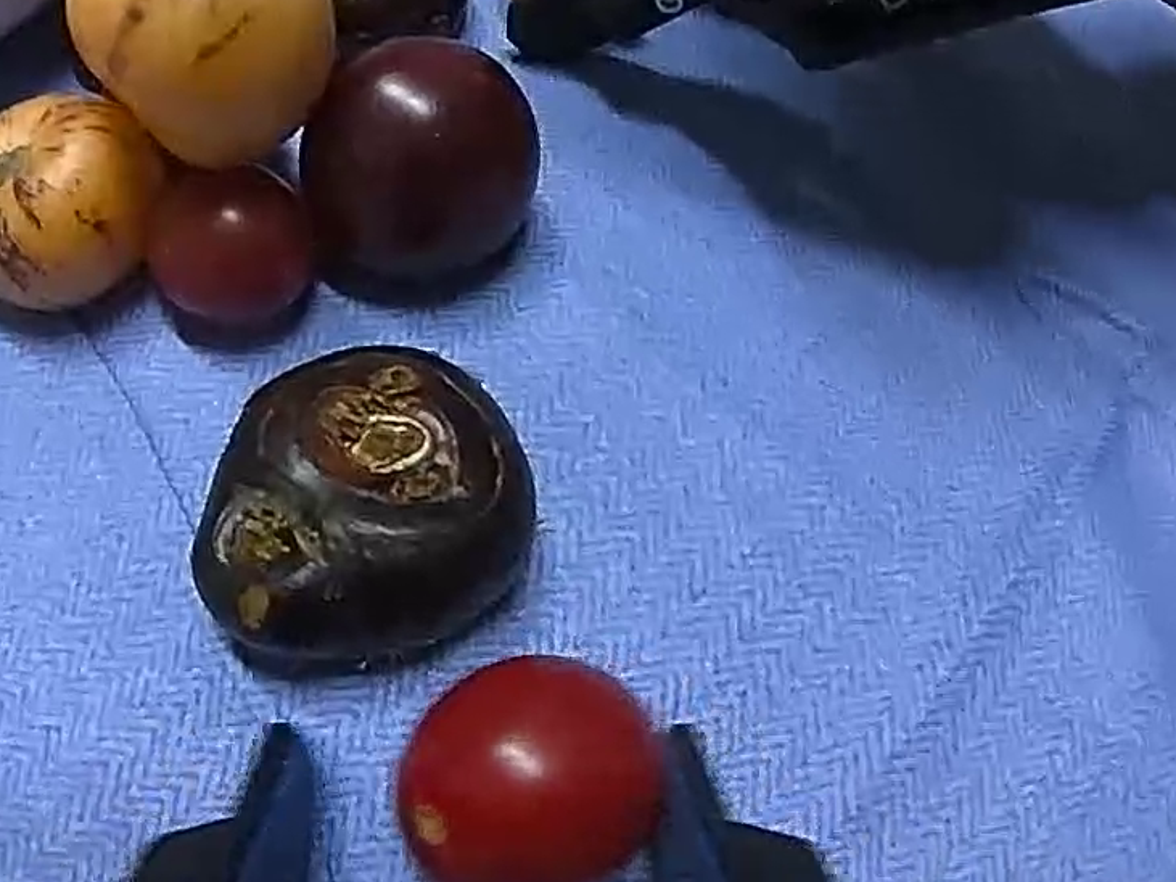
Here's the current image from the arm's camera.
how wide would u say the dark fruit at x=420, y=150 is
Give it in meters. Probably around 0.037 meters.
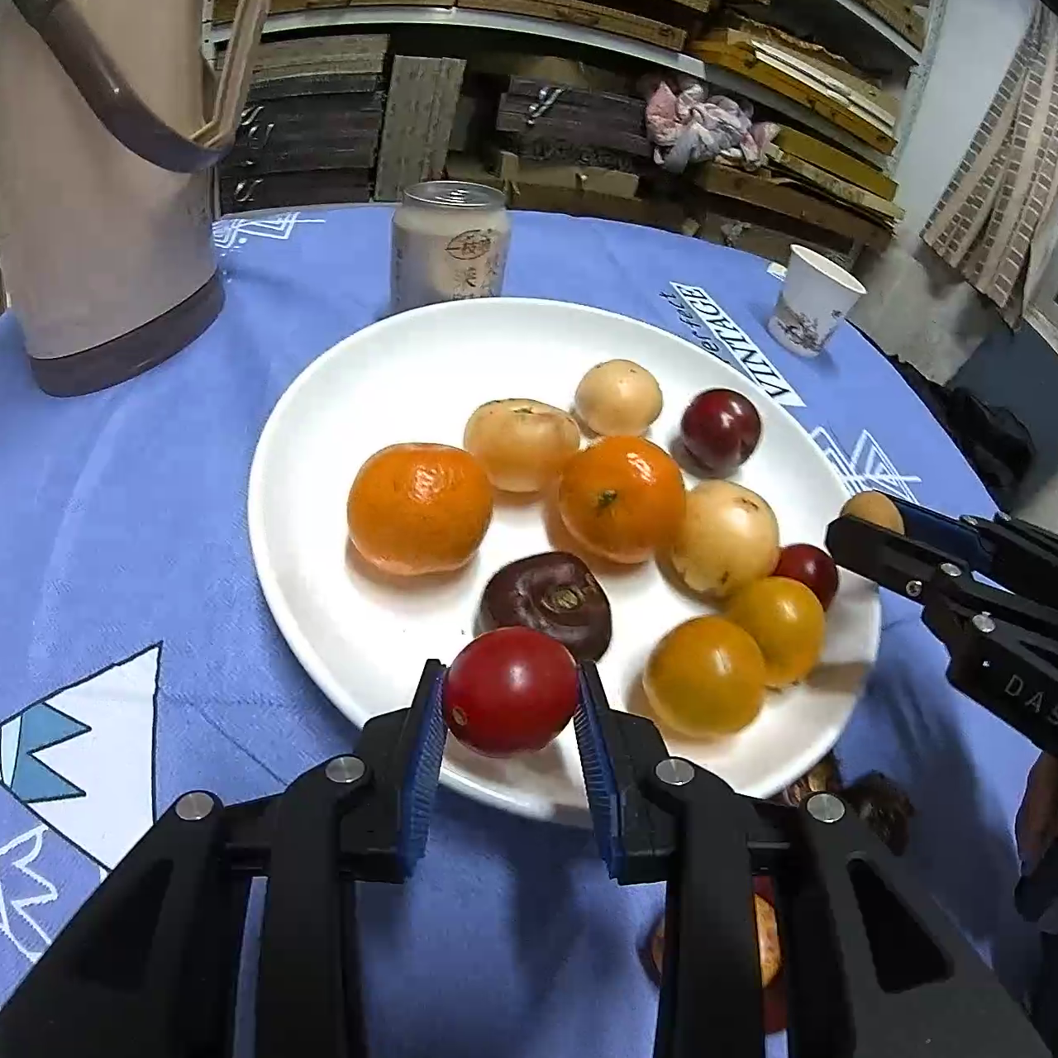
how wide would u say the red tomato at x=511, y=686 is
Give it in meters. Probably around 0.028 meters.
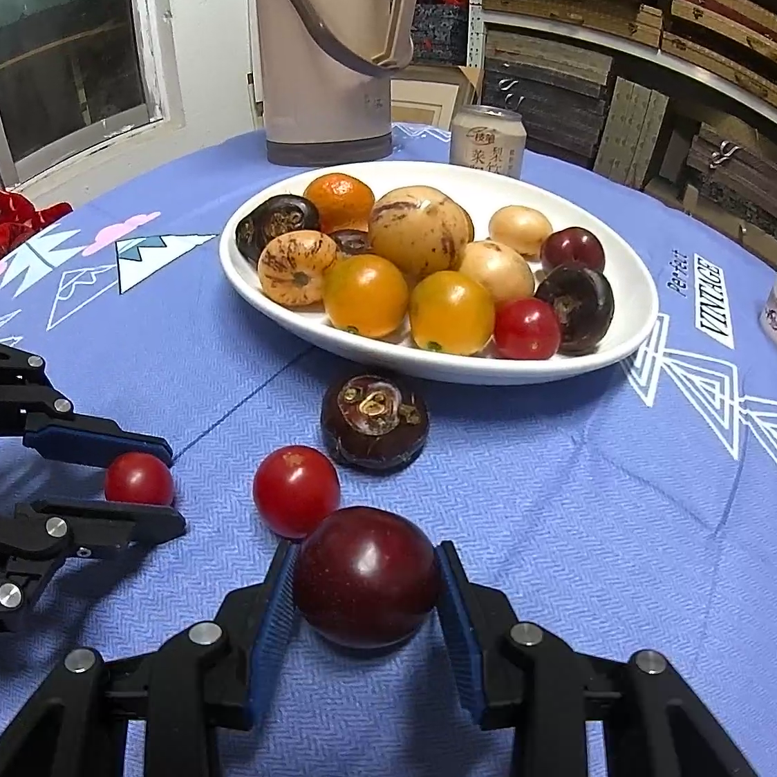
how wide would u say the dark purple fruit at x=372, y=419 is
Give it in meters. Probably around 0.040 meters.
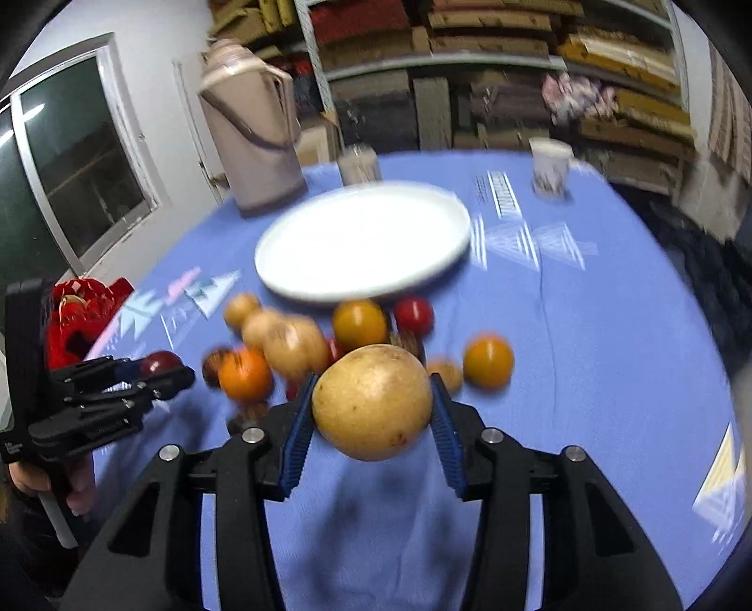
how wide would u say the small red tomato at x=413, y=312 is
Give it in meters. Probably around 0.032 meters.
